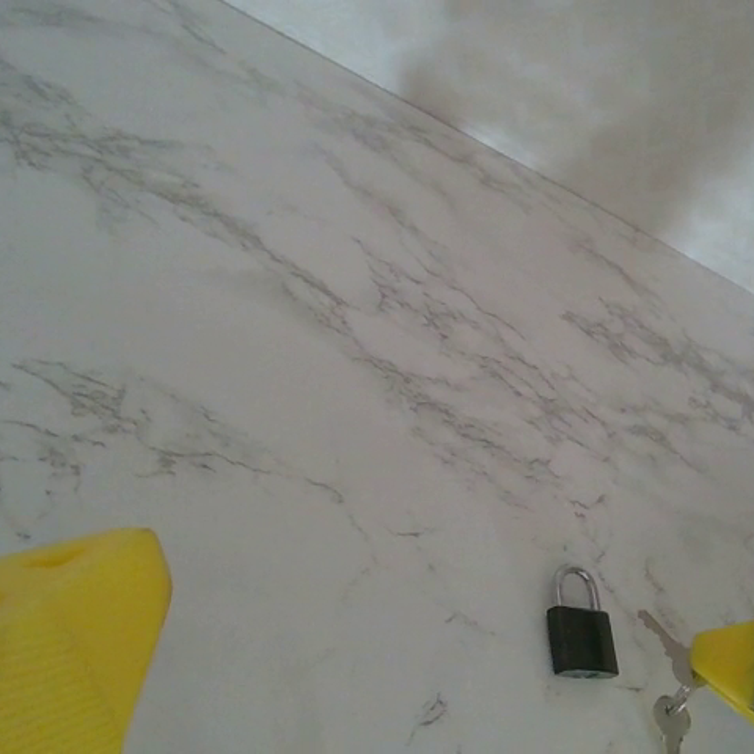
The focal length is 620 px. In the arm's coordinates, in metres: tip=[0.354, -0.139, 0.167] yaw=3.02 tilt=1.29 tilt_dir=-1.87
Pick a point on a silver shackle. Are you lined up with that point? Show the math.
Silver shackle: pixel (564, 572)
Going straight down, the gripper lands at: (225, 736)
Gap right in the image ≈ 0.140 m
Gap up in the image ≈ 0.086 m
Image right, in the arm's axes = (cos(yaw), sin(yaw)) = (cos(3.02), sin(3.02)) = (-0.993, 0.121)
Image up, in the arm's axes = (-sin(yaw), cos(yaw)) = (-0.121, -0.993)
Move = gap right * image right + gap up * image up = 0.140 * (-0.993, 0.121) + 0.086 * (-0.121, -0.993) = (-0.149, -0.068) m
Goal = tip + move = (0.354, -0.139) + (-0.149, -0.068) = (0.205, -0.207) m
Length of the move = sqrt((-0.149)^2 + (-0.068)^2) = 0.164 m
Lined up (within 0.02 m)? 0.164 >= 0.02, so no
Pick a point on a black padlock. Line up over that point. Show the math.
Black padlock: pixel (583, 651)
Going straight down, the gripper lands at: (225, 736)
Gap right in the image ≈ 0.140 m
Gap up in the image ≈ 0.047 m
Image right, in the arm's axes = (cos(yaw), sin(yaw)) = (cos(3.02), sin(3.02)) = (-0.993, 0.121)
Image up, in the arm's axes = (-sin(yaw), cos(yaw)) = (-0.121, -0.993)
Move = gap right * image right + gap up * image up = 0.140 * (-0.993, 0.121) + 0.047 * (-0.121, -0.993) = (-0.145, -0.030) m
Goal = tip + move = (0.354, -0.139) + (-0.145, -0.030) = (0.209, -0.169) m
Length of the move = sqrt((-0.145)^2 + (-0.030)^2) = 0.148 m
Lined up to begin with (within 0.02 m)? 0.148 >= 0.02, so no
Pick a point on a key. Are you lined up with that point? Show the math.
Key: pixel (673, 721)
Going straight down, the gripper lands at: (225, 736)
Gap right in the image ≈ 0.201 m
Gap up in the image ≈ 0.029 m
Image right, in the arm's axes = (cos(yaw), sin(yaw)) = (cos(3.02), sin(3.02)) = (-0.993, 0.121)
Image up, in the arm's axes = (-sin(yaw), cos(yaw)) = (-0.121, -0.993)
Move = gap right * image right + gap up * image up = 0.201 * (-0.993, 0.121) + 0.029 * (-0.121, -0.993) = (-0.203, -0.004) m
Goal = tip + move = (0.354, -0.139) + (-0.203, -0.004) = (0.151, -0.143) m
Length of the move = sqrt((-0.203)^2 + (-0.004)^2) = 0.203 m
Lined up (within 0.02 m)? 0.203 >= 0.02, so no
